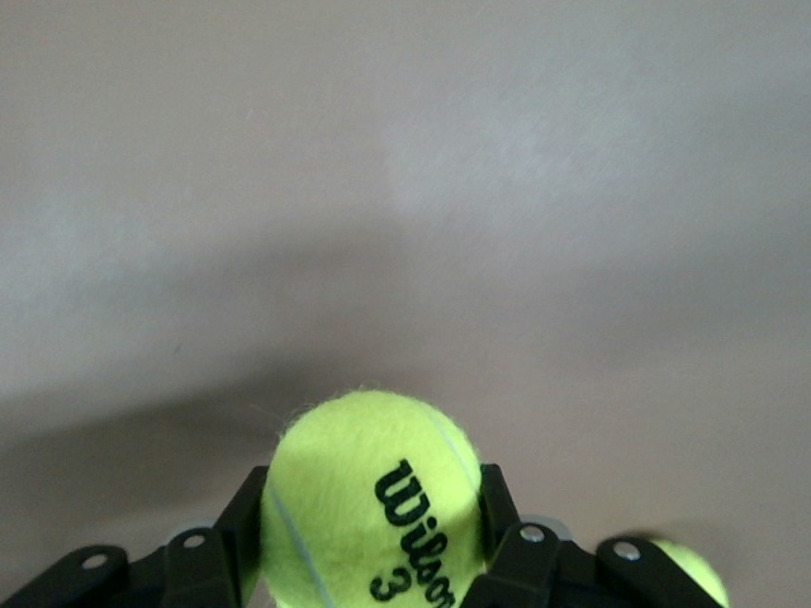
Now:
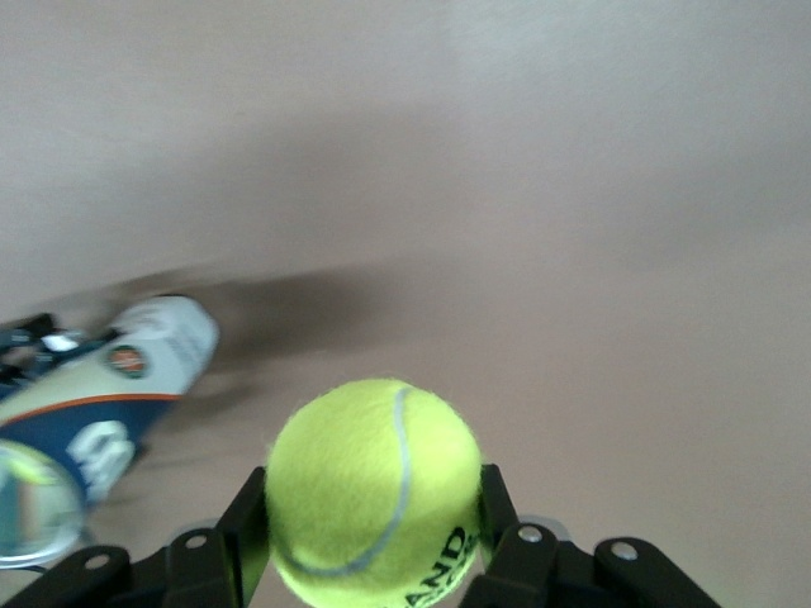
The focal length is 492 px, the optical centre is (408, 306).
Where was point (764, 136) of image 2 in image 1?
[751, 367]
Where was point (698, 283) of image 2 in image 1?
[702, 524]
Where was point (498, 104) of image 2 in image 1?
[455, 341]
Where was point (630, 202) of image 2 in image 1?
[611, 438]
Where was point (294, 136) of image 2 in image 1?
[231, 375]
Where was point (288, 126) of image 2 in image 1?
[224, 365]
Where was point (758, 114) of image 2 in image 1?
[740, 346]
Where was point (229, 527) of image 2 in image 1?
on the gripper
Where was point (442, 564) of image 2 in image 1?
moved
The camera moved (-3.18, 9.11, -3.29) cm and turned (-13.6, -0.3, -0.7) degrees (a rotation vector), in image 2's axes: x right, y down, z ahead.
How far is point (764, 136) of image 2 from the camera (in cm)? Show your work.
Same point in image 1: (751, 367)
Lens distortion: small
Without the rotation = (751, 367) rotated by (13.6, 0.3, 0.7) degrees = (754, 254)
Disparity in y = 254 − 136 = 118 px
Pixels from centre = 254 − 306 = -52 px
Depth = (focal length × move down − pixels from centre × move ahead) / disparity = (492 × 9.11 − (-52) × (-3.29)) / 118 = (4482.12 − 171.08) / 118 = 4311.04 / 118 = 36.5 cm
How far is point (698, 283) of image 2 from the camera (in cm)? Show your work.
Same point in image 1: (702, 524)
Lens distortion: small
Without the rotation = (702, 524) rotated by (13.6, 0.3, 0.7) degrees = (682, 399)
Disparity in y = 399 − 283 = 116 px
Pixels from centre = 399 − 306 = 93 px
Depth = (focal length × move down − pixels from centre × move ahead) / disparity = (492 × 9.11 − 93 × (-3.29)) / 116 = (4482.12 − (-305.97)) / 116 = 4788.09 / 116 = 41.3 cm
